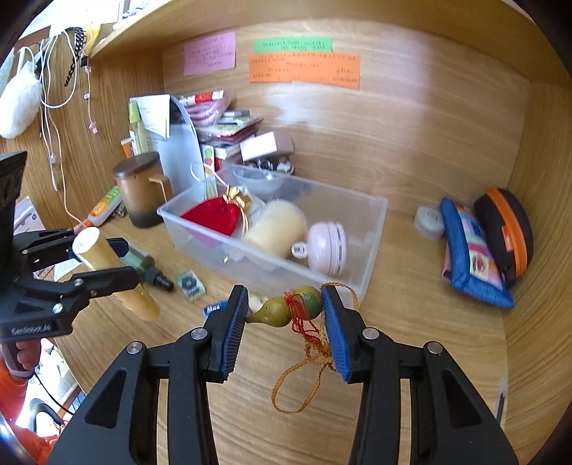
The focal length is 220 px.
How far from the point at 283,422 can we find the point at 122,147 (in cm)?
56.7

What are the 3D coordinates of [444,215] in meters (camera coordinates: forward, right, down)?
(0.297, 0.272, -0.037)

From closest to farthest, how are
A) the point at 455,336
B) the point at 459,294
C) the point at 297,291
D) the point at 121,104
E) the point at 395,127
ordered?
the point at 297,291 → the point at 455,336 → the point at 459,294 → the point at 395,127 → the point at 121,104

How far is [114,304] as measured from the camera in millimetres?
217

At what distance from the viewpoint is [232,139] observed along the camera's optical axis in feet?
1.103

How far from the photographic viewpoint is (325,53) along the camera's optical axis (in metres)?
0.263

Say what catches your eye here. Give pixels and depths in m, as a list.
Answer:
- tabletop (450, 334): 0.189 m
- gourd charm (291, 309): 0.107 m

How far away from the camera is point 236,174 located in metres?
0.360

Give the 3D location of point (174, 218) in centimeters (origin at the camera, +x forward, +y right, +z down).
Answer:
(23.4, -12.5, -2.3)

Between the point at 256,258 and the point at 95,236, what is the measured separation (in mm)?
137

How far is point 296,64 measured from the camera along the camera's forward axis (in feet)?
0.966

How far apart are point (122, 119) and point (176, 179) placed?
0.696 ft

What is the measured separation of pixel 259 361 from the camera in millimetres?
185

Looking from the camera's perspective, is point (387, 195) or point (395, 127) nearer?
point (395, 127)

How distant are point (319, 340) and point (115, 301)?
26.9 centimetres

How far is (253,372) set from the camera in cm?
17.6

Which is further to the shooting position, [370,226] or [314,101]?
[314,101]

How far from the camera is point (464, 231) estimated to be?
23.3cm
